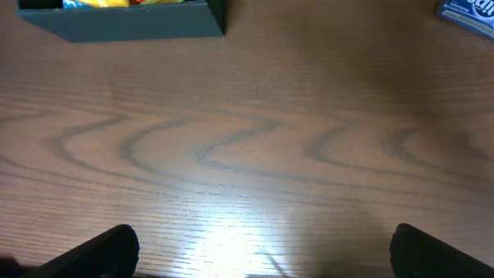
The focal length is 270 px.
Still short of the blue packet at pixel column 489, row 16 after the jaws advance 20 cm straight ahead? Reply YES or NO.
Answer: YES
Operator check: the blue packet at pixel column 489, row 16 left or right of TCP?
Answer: right
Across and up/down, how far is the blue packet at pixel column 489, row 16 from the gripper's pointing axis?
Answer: 24.4 cm to the right, 8.0 cm up
